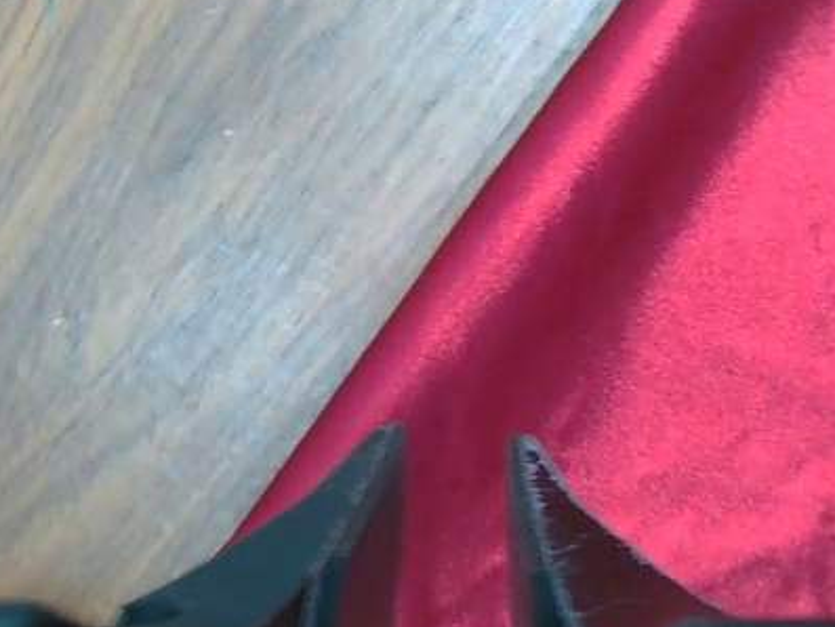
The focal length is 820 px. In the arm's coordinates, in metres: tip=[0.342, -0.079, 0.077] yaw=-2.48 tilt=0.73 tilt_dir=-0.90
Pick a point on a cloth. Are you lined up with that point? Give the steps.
Cloth: at (806, 276)
Spot straight below the gripper: (466, 383)
Gap right in the image: about 0.088 m
Gap up in the image: about 0.028 m
Image right, in the arm's axes = (cos(yaw), sin(yaw)) = (cos(-2.48), sin(-2.48)) = (-0.789, -0.614)
Image up, in the arm's axes = (-sin(yaw), cos(yaw)) = (0.614, -0.789)
Move = gap right * image right + gap up * image up = 0.088 * (-0.789, -0.614) + 0.028 * (0.614, -0.789) = (-0.052, -0.076) m
Goal = tip + move = (0.342, -0.079) + (-0.052, -0.076) = (0.290, -0.155) m
Length of the move = sqrt((-0.052)^2 + (-0.076)^2) = 0.092 m
Lined up (within 0.02 m)? 0.092 >= 0.02, so no
